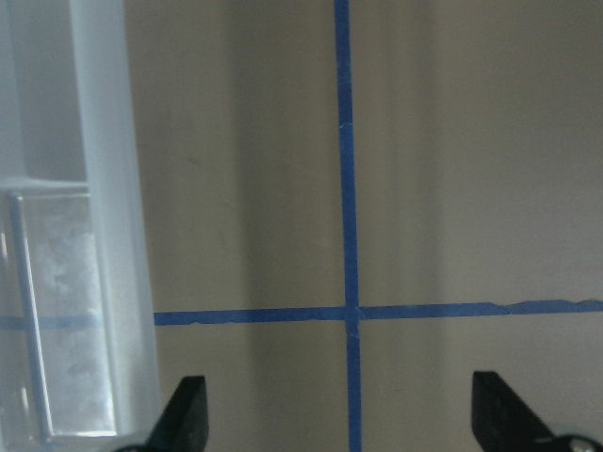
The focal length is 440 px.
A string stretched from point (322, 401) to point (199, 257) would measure 5.7 in.
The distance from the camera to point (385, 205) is 12.4 in.
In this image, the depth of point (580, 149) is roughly 12.2 in.
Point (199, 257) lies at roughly 12.6 in from the camera.
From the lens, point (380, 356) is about 13.0 in away.
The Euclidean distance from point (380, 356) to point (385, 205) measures 4.5 in.
